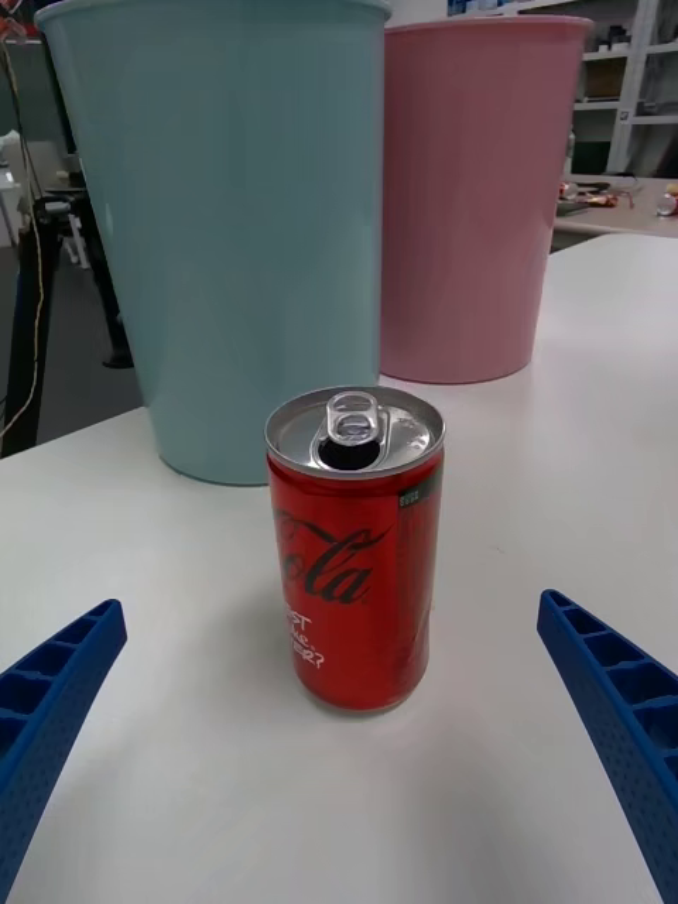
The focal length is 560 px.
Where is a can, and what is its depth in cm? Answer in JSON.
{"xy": [355, 548], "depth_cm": 15.3}
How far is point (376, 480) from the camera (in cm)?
14.3
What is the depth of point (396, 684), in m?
0.188
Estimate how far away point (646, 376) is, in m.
0.423
